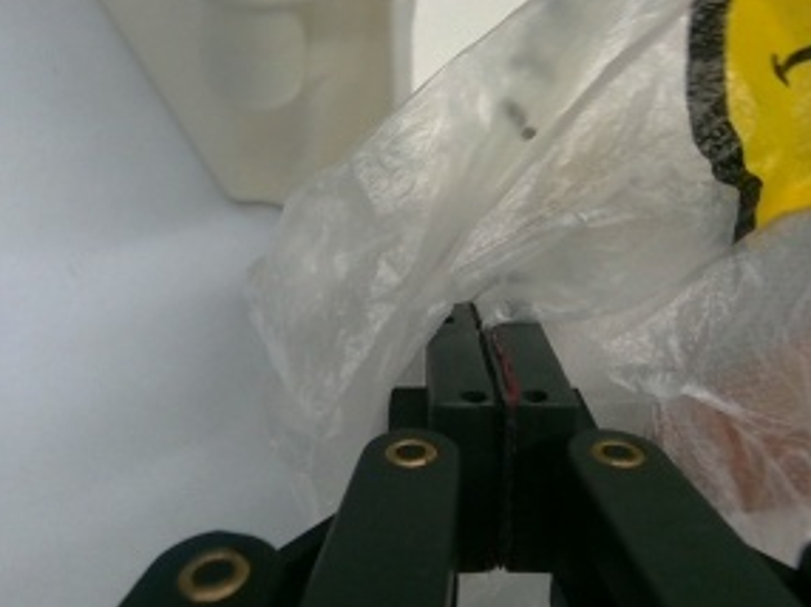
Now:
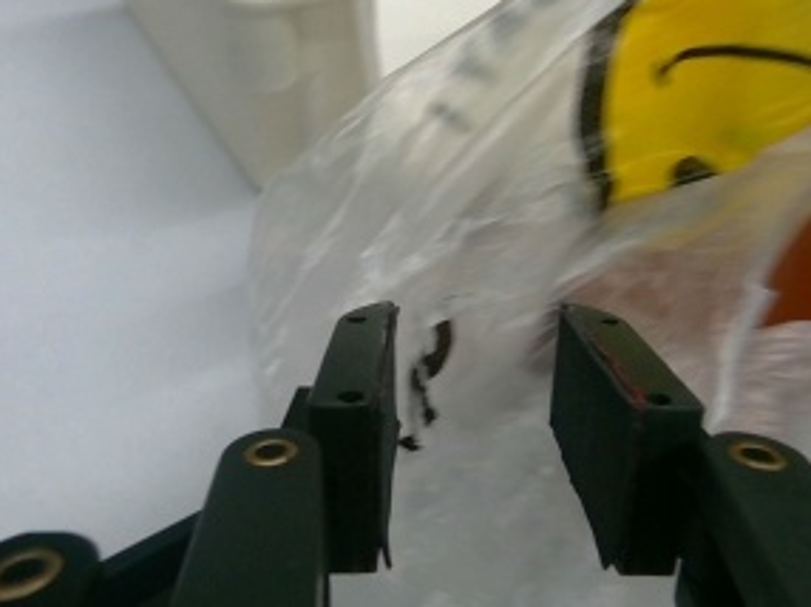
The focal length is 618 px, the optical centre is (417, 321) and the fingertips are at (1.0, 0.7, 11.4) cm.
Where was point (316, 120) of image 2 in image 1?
[321, 130]
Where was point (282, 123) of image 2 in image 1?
[275, 130]
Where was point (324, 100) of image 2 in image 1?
[333, 109]
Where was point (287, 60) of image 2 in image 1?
[292, 64]
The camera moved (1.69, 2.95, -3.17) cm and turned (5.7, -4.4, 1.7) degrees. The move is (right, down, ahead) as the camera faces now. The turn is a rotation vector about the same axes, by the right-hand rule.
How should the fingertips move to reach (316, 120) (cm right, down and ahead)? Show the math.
In image 1: (321, 130)
Lens distortion: small
Corrected for the turn = (321, 130) rotated by (-5.7, 4.4, -1.7) degrees = (366, 199)
Disparity in y = 199 − 120 = 79 px
Pixels from centre = 199 − 321 = -122 px
Depth = (focal length × move down − pixels from centre × move ahead) / disparity = (618 × 2.95 − (-122) × (-3.17)) / 79 = (1823.1 − 386.74) / 79 = 1436.36 / 79 = 18.2 cm
Right of the camera = (x − centre x) × depth / focal length = (316 − 417) × 18.2 / 618 = -3.0 cm
Down from the camera = (y − centre y) × depth / focal length = (120 − 321) × 18.2 / 618 = -5.9 cm
Offset = (right, down, depth) − fingertips = (-3.0, -5.9, 18.2) − (1.0, 0.7, 11.4) = (-4.0, -6.6, 6.8) cm
Would closing now pinch that exact spot? no
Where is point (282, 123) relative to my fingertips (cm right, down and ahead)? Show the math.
In image 1: (275, 130)
Lens distortion: small
Corrected for the turn = (275, 130) rotated by (-5.7, 4.4, -1.7) degrees = (323, 201)
Disparity in y = 201 − 123 = 78 px
Pixels from centre = 201 − 321 = -120 px
Depth = (focal length × move down − pixels from centre × move ahead) / disparity = (618 × 2.95 − (-120) × (-3.17)) / 78 = (1823.1 − 380.4) / 78 = 1442.7 / 78 = 18.5 cm
Right of the camera = (x − centre x) × depth / focal length = (282 − 417) × 18.5 / 618 = -4.0 cm
Down from the camera = (y − centre y) × depth / focal length = (123 − 321) × 18.5 / 618 = -5.9 cm
Offset = (right, down, depth) − fingertips = (-4.0, -5.9, 18.5) − (1.0, 0.7, 11.4) = (-5.0, -6.6, 7.1) cm
Would closing now pinch that exact spot? no
